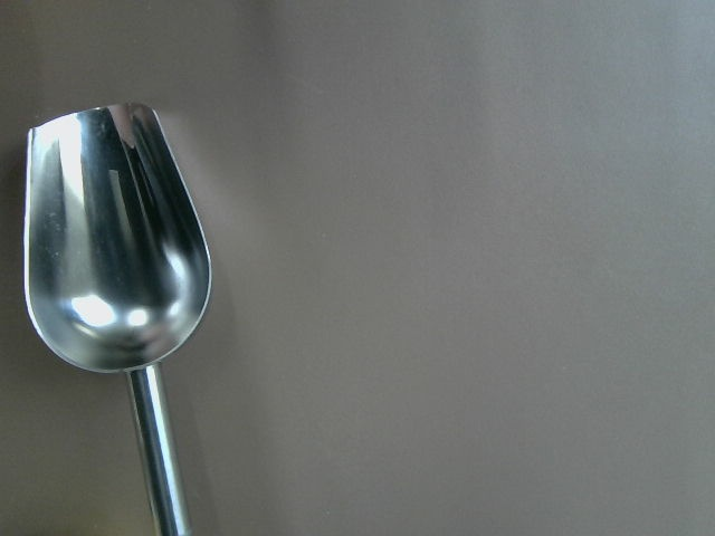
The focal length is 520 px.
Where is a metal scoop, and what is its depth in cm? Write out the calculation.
Position in the image: (117, 267)
Opposite edges: (32, 319), (199, 319)
Size in pixels = 199 - 32 = 167 px
Actual size: about 8.5 cm
Distance = focal length * actual size / size in pixels = 520 * 8.5 / 167 = 26.5 cm
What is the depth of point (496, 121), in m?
0.30
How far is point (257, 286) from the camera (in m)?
0.31
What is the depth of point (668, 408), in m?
0.33
